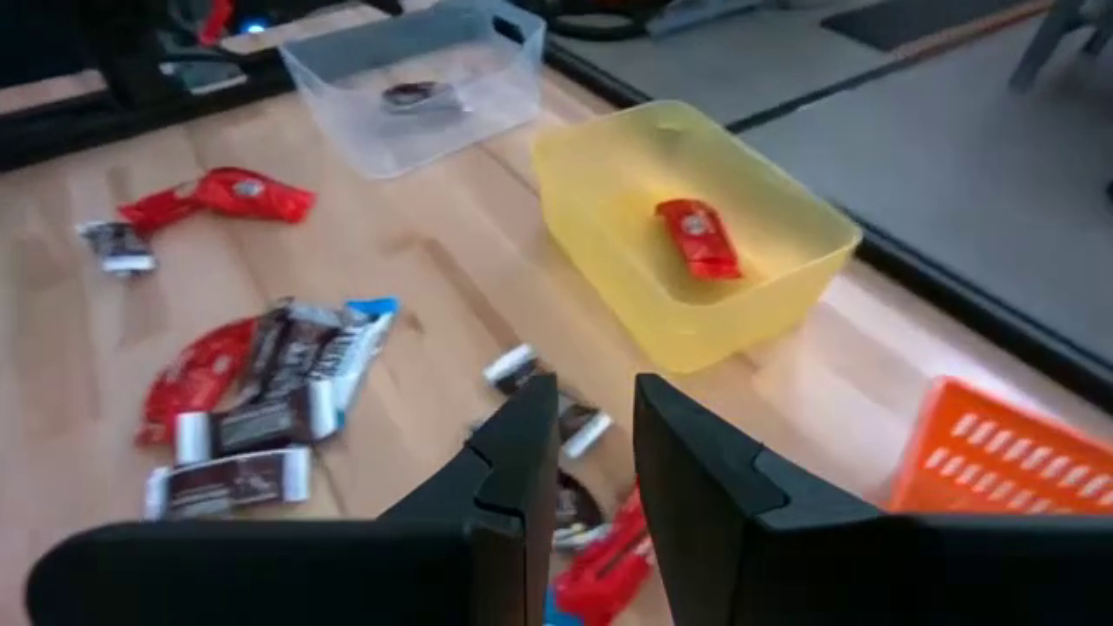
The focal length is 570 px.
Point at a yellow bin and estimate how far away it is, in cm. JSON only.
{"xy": [739, 305], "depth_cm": 28.3}
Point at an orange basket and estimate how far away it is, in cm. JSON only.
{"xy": [999, 470], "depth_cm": 25.4}
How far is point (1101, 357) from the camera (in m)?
0.30
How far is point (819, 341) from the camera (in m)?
0.34
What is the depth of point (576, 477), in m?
0.28
